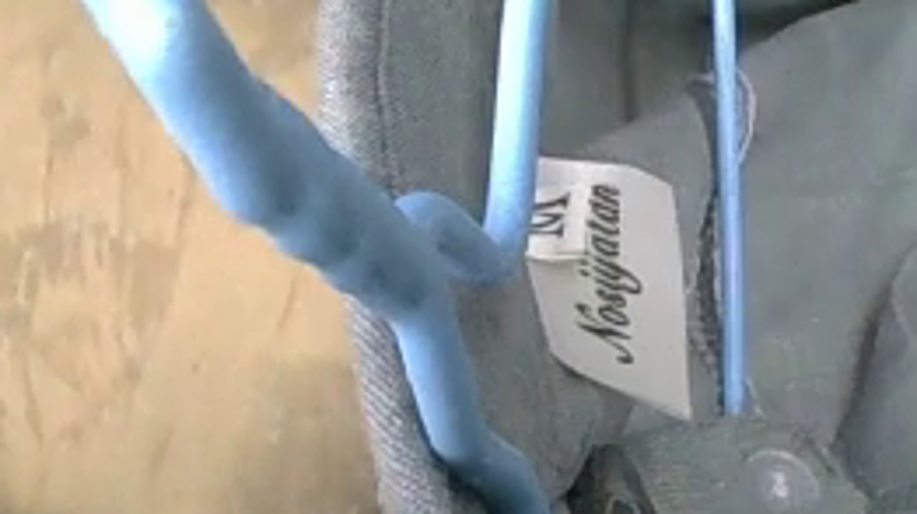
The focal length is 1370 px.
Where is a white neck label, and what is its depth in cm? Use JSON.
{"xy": [607, 274], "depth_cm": 14.8}
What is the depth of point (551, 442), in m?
0.127
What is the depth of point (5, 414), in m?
0.595
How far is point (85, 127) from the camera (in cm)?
58.9
